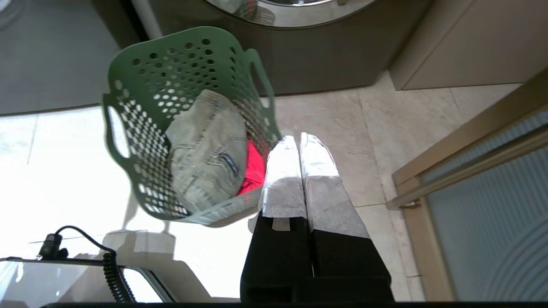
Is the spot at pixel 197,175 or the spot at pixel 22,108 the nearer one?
the spot at pixel 197,175
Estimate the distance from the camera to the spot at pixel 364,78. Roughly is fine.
0.86 m
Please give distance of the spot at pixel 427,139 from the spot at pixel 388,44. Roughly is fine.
0.33 m
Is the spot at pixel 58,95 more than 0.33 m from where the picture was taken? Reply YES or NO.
YES
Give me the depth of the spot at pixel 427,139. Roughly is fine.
0.88 m
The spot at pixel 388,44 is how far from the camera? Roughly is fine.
0.74 m
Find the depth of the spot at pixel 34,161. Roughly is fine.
0.77 m
